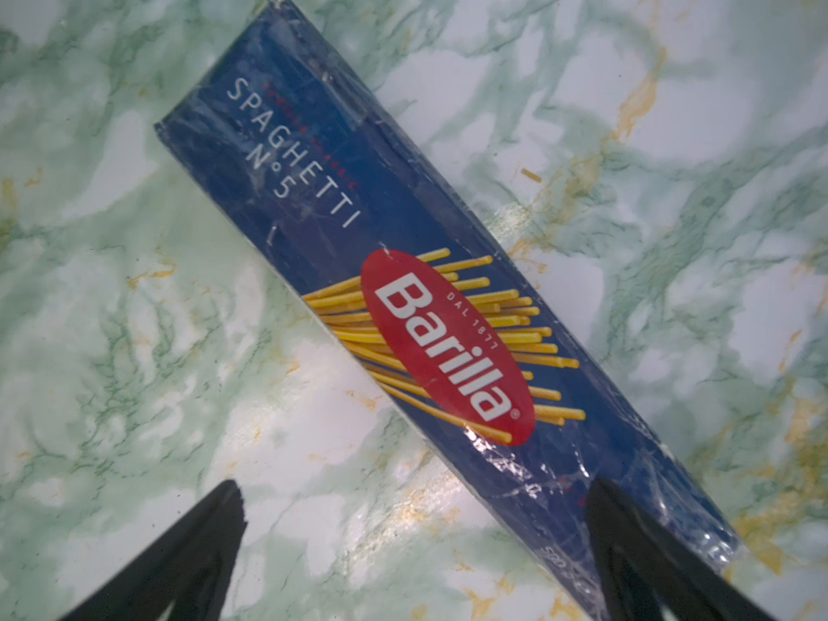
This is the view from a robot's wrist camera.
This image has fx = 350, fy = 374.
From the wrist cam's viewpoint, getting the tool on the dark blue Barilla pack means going up.
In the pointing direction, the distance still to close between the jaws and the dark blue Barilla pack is 5 cm.
